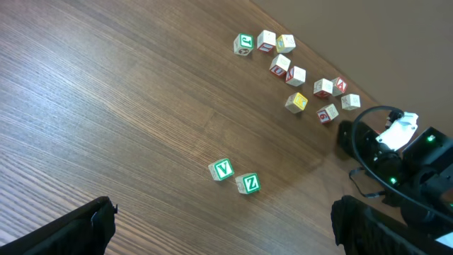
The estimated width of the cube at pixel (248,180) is 3.9 centimeters.
